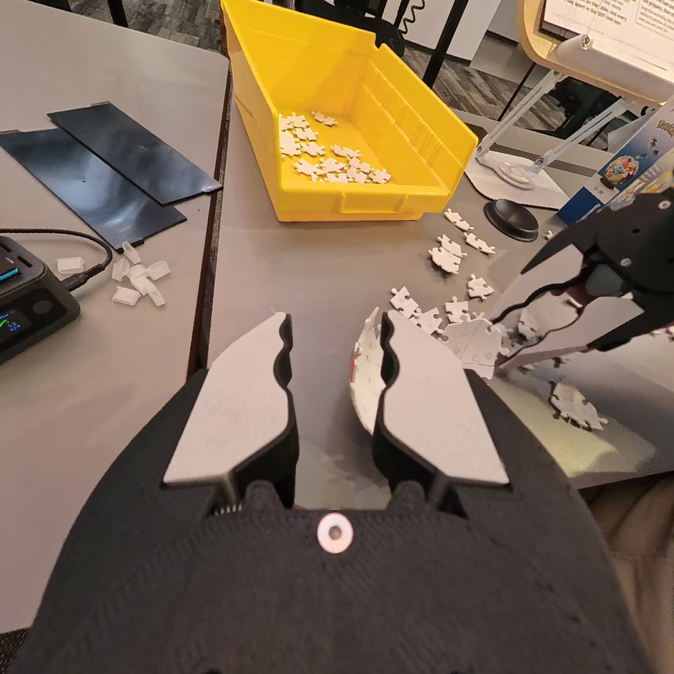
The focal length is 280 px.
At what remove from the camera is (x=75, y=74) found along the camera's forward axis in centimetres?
36.8

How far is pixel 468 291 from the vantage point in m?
0.321

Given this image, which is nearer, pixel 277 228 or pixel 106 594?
pixel 106 594

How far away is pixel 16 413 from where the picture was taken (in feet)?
0.570

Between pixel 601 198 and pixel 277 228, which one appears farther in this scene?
pixel 601 198

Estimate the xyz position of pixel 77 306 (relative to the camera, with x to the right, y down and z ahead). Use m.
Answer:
(-0.189, -0.022, 0.206)

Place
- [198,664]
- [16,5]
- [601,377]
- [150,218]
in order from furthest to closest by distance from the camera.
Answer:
1. [16,5]
2. [601,377]
3. [150,218]
4. [198,664]

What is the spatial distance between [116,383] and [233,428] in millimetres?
177

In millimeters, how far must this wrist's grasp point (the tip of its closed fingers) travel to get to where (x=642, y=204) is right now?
242

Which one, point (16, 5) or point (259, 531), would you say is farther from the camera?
point (16, 5)

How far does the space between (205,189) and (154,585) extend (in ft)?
1.180

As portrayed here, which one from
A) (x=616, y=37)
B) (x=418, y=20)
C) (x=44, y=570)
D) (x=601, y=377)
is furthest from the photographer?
(x=418, y=20)

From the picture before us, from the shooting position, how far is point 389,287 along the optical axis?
295 millimetres

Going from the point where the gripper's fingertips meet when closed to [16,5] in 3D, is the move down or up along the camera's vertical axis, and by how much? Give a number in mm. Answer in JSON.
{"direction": "up", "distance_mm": 482}

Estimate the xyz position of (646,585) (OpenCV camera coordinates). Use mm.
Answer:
(250, 200, 228)

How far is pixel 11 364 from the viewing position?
0.612 feet

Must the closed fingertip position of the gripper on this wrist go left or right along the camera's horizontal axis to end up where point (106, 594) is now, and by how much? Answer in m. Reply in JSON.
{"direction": "left", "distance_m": 0.037}

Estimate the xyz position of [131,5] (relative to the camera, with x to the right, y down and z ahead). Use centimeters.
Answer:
(-155.3, -250.9, 214.0)

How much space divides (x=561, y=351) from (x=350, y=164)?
13.40 inches

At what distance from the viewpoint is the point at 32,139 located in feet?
0.953

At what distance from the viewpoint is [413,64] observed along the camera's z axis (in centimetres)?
329.8

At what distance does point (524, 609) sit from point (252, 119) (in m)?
0.396

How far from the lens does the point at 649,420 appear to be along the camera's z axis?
0.945 ft

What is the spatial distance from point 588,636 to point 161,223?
0.350 metres

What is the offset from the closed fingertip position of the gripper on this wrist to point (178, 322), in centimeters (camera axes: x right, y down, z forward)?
(-13.0, -0.2, 8.8)

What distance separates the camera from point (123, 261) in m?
0.235

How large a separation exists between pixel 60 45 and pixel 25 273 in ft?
1.562
